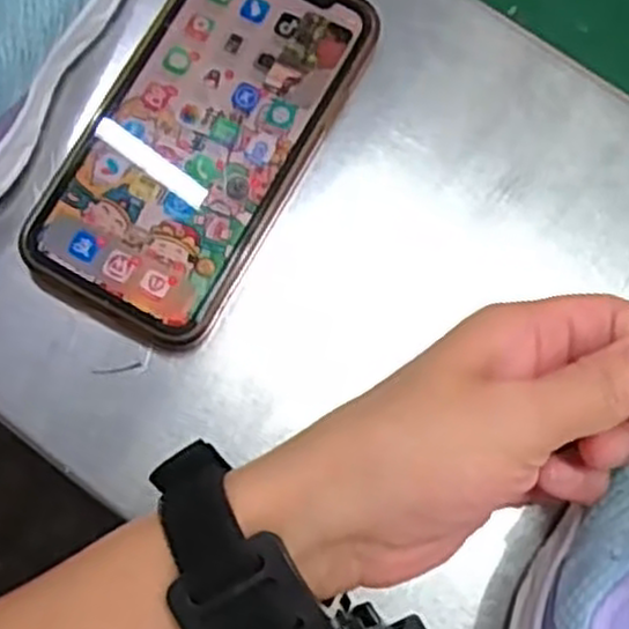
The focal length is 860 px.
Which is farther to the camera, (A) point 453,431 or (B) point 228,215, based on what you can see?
(B) point 228,215

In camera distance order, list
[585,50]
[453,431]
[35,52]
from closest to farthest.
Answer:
[453,431], [35,52], [585,50]

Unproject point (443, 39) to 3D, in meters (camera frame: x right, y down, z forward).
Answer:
(0.049, -0.107, 0.343)

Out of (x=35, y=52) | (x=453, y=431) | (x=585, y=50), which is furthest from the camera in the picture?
(x=585, y=50)

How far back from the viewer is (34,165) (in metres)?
0.33

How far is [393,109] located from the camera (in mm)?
334

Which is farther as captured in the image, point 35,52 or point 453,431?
point 35,52

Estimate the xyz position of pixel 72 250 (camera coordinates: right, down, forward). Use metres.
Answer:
(-0.088, -0.023, 0.306)

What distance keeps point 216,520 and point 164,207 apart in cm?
12.8

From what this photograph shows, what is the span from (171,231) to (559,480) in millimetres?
155

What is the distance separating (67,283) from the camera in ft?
1.01

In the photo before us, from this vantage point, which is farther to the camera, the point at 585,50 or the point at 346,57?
the point at 585,50

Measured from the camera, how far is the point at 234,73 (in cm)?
32.5

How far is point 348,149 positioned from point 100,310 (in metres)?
0.11

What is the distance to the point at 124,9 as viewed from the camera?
344mm

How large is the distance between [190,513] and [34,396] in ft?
0.33

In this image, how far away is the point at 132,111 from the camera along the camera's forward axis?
318 millimetres

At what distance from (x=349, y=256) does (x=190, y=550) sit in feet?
0.43

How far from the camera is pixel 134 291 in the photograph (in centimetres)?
30.6

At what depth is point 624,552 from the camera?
25.6 centimetres

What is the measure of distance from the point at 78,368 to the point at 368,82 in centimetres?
15.4

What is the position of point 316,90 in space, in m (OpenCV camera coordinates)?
(0.000, -0.084, 0.327)

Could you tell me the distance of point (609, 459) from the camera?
260 mm
